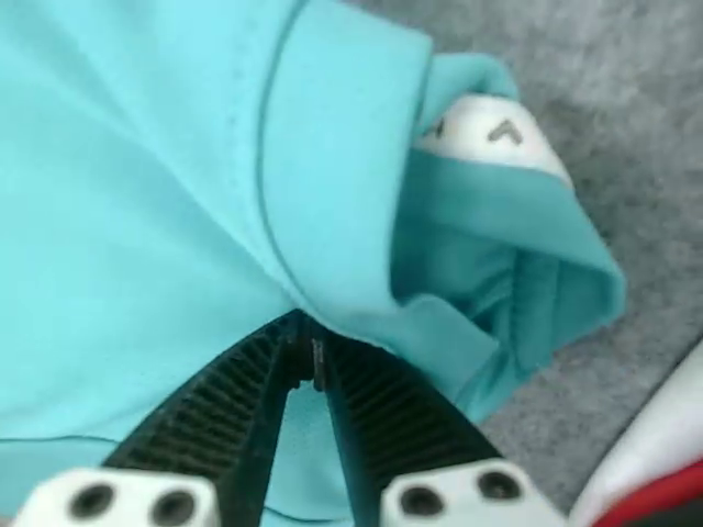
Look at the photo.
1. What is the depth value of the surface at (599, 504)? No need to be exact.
around 14 cm
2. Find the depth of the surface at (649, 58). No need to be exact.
around 8 cm
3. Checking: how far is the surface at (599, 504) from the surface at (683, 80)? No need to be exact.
around 11 cm
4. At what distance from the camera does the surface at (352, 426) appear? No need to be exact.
around 9 cm
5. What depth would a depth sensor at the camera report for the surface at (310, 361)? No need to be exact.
around 12 cm
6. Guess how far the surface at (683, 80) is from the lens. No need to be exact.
around 8 cm
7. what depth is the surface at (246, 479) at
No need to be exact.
around 9 cm
